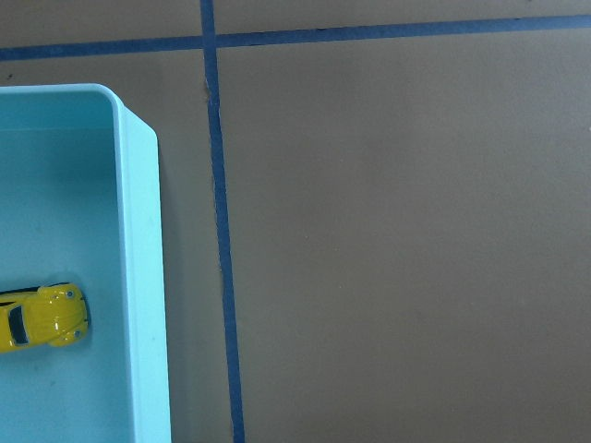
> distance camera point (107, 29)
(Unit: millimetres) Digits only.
343
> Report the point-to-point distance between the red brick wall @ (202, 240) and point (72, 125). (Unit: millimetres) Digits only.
red brick wall not visible
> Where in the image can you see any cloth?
cloth not visible
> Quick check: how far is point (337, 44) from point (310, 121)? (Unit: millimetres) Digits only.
65
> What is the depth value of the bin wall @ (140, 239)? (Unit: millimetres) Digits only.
293
